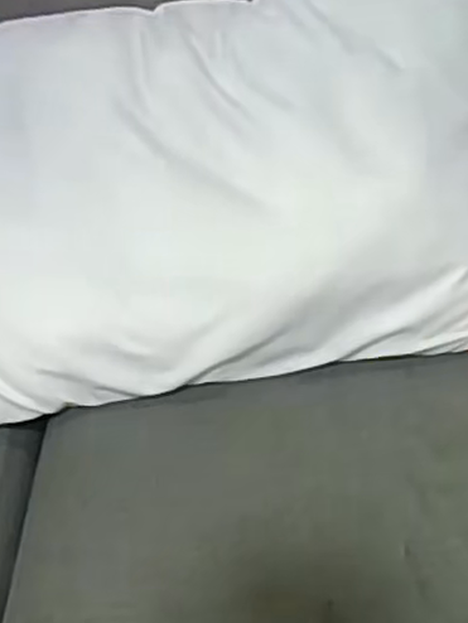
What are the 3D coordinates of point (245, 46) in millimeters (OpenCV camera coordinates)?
(8, -183, 611)

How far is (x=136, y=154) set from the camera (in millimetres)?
595

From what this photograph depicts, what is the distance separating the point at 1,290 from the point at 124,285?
0.083 metres

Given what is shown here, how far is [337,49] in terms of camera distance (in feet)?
1.967

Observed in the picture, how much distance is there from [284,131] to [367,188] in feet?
0.226

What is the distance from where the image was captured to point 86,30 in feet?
2.057

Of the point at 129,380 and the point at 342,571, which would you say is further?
the point at 129,380

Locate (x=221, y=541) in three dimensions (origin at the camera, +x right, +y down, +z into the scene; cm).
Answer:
(-0.8, 14.1, 50.7)

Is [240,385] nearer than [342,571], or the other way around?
[342,571]

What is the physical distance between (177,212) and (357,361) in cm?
17.2

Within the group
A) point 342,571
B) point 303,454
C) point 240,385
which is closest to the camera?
point 342,571

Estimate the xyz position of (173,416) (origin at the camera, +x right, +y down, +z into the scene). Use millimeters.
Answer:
(-43, 76, 599)

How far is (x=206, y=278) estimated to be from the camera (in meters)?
0.603

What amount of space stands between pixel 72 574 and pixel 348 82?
1.210 ft

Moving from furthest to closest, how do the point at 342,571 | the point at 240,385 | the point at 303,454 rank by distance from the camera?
the point at 240,385
the point at 303,454
the point at 342,571

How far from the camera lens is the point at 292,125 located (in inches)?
23.36

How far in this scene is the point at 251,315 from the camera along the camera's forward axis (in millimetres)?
602

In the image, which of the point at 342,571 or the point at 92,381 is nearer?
the point at 342,571

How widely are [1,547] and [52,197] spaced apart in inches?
9.34

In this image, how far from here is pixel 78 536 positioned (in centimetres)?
52.1

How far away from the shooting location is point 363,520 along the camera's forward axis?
524 millimetres

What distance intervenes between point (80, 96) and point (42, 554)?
1.011 feet

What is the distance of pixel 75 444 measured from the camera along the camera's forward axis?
593 mm
